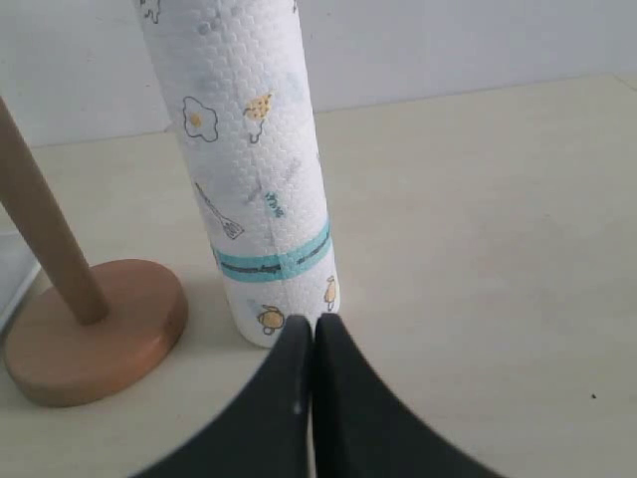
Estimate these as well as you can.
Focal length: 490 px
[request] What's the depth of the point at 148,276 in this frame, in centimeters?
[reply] 40
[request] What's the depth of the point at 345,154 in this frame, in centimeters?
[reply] 58
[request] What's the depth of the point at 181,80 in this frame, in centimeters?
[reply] 24
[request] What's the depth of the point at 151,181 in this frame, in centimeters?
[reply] 59
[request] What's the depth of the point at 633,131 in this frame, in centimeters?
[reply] 52
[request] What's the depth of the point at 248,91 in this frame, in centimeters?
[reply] 25
